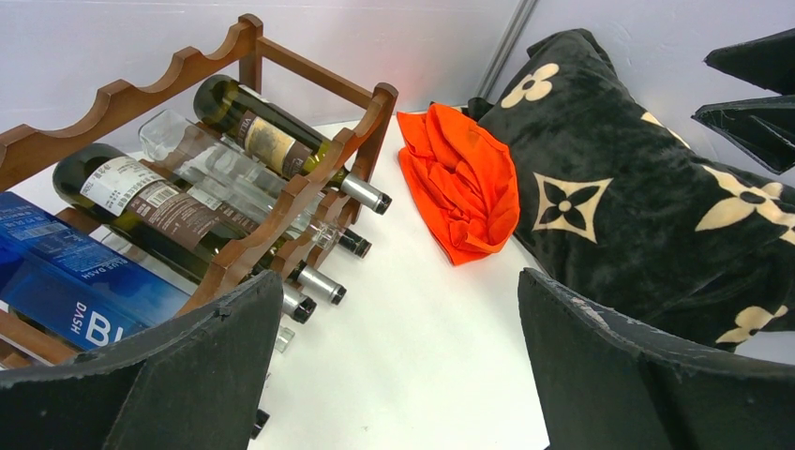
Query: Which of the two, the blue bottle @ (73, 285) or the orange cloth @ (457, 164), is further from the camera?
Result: Looks like the orange cloth.
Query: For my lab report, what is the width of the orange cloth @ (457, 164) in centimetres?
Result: I'd put it at 19.8 cm.
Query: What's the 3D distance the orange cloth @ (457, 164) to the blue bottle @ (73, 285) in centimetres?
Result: Best guess: 61.9 cm.
